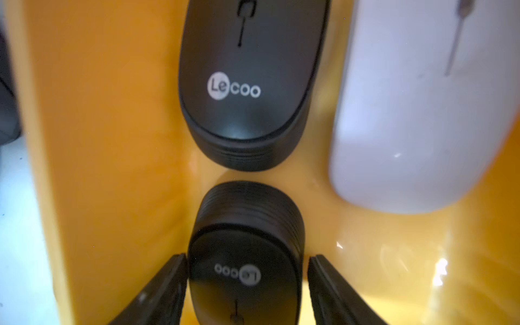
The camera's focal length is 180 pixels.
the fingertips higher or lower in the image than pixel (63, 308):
higher
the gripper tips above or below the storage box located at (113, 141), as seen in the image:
below
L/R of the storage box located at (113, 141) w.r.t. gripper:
left
